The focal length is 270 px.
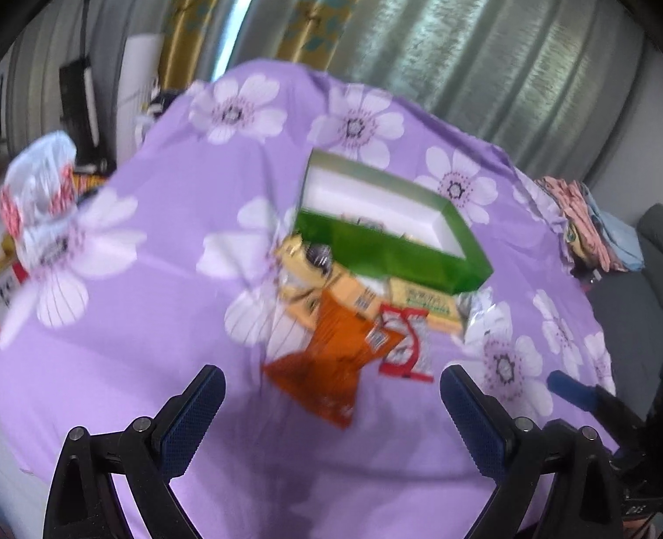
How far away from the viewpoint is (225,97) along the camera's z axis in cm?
51.4

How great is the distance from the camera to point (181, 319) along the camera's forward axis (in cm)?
20.4

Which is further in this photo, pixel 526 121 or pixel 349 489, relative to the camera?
pixel 526 121

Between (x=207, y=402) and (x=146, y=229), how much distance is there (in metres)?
0.26

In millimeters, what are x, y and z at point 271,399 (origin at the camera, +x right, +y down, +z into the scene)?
(-46, 97, 183)

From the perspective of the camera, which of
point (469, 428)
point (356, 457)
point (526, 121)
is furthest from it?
point (526, 121)

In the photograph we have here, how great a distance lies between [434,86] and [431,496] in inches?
45.95

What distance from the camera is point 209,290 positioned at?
23.7 cm

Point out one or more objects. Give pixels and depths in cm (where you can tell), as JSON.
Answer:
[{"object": "yellow cracker pack", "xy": [428, 301], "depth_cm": 30.9}, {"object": "cloth-covered table", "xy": [139, 363], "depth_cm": 16.0}, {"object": "red packet", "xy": [406, 345]}, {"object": "vacuum", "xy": [78, 104]}, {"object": "white plastic bag", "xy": [34, 201]}, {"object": "orange packet", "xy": [336, 363], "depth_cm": 17.1}]

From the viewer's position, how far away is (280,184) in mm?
417

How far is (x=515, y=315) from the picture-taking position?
392mm

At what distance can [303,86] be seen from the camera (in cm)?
53.0

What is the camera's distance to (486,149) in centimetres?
56.6

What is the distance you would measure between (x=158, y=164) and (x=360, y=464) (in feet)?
1.57

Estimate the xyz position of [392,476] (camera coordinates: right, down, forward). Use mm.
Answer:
(48, 159, 161)

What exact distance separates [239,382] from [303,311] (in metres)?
0.09

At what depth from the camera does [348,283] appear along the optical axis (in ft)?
0.88
